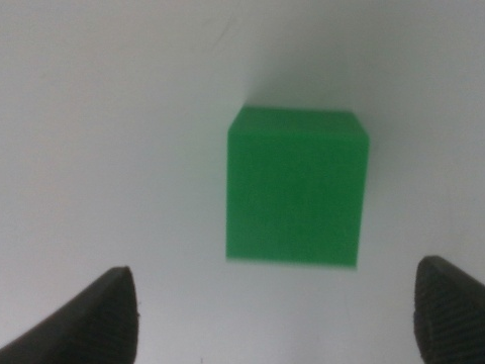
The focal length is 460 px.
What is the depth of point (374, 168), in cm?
20.7
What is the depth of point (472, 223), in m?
0.21
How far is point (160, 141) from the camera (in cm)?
20.8
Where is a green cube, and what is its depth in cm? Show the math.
Location: (297, 148)
Edge pixels: (227, 181), (363, 190)
Size in the image = sqrt((363 - 227)^2 + (190 - 181)^2) = 136 px
True size: about 4.6 cm
Distance from the camera = focal length * true size / size in the image = 460 * 4.6 / 136 = 15.6 cm
